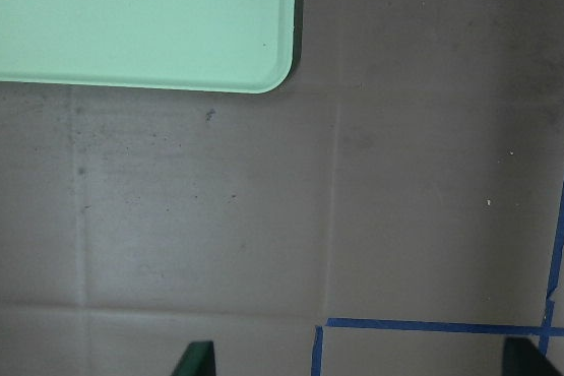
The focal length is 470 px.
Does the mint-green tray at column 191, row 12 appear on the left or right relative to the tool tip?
left
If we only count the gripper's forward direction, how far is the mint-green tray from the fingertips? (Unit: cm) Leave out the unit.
28.9
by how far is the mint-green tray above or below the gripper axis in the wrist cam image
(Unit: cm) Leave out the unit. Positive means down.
-18.3
